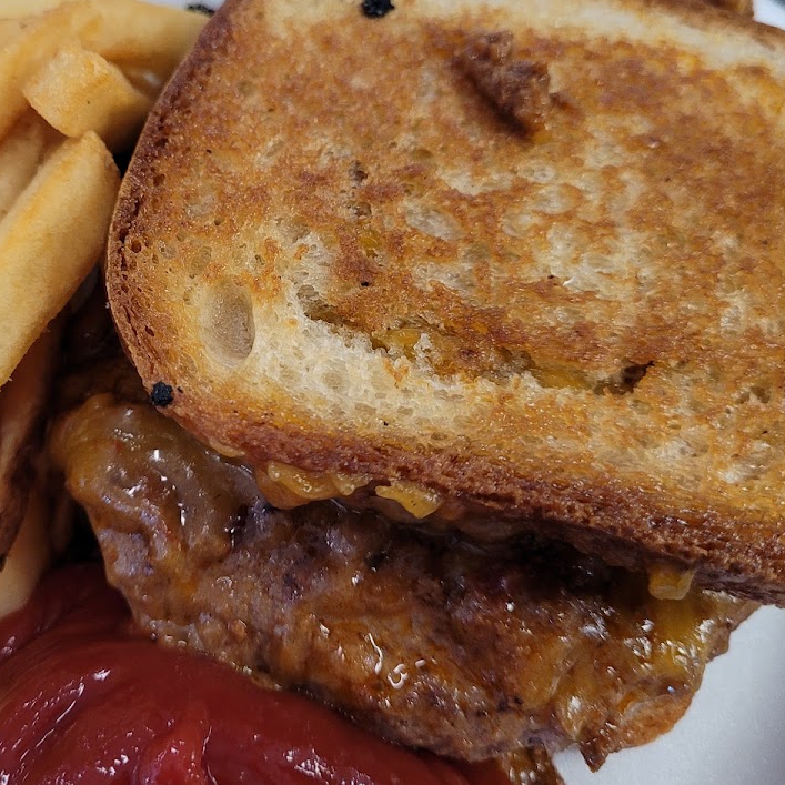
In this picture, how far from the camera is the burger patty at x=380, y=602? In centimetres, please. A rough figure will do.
Roughly 17 cm.
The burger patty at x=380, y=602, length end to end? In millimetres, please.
Around 101 mm long.
